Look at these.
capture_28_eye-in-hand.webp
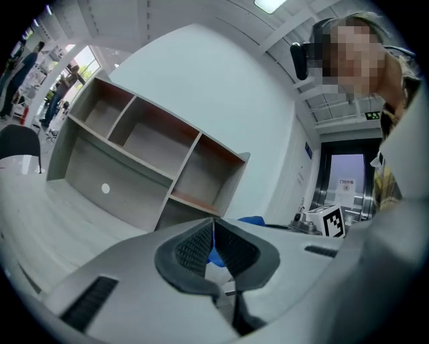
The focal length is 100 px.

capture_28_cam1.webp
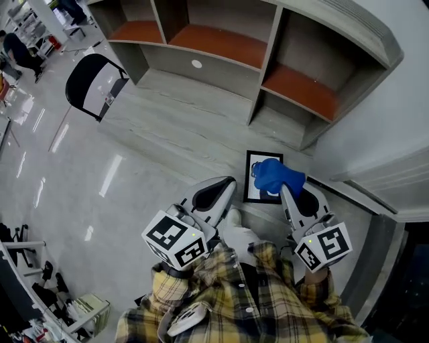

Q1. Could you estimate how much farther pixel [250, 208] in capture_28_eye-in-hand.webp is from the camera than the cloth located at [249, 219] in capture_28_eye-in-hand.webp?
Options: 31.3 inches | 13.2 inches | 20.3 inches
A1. 20.3 inches

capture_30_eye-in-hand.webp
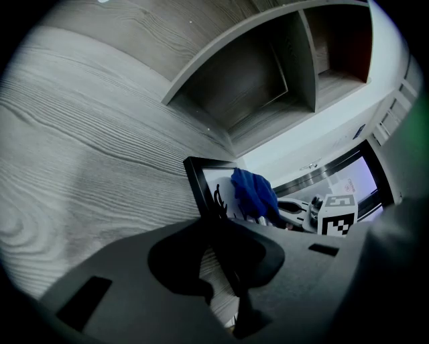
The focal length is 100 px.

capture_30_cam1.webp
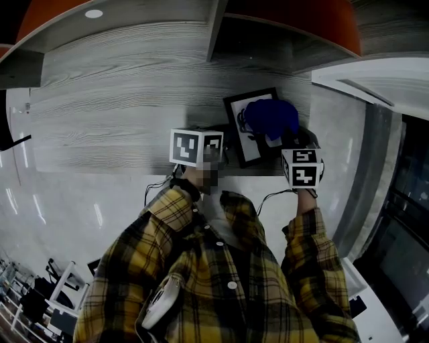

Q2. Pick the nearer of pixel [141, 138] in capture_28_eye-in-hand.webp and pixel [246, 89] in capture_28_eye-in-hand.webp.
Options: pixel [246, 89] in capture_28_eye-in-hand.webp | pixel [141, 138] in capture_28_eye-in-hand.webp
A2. pixel [141, 138] in capture_28_eye-in-hand.webp

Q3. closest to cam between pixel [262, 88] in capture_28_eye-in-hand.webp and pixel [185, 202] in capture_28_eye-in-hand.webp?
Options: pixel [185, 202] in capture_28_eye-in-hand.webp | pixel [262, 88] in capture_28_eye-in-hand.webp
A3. pixel [185, 202] in capture_28_eye-in-hand.webp

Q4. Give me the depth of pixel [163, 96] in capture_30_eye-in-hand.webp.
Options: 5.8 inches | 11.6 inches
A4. 5.8 inches

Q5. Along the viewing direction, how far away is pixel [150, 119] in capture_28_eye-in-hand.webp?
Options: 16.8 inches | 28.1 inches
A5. 16.8 inches

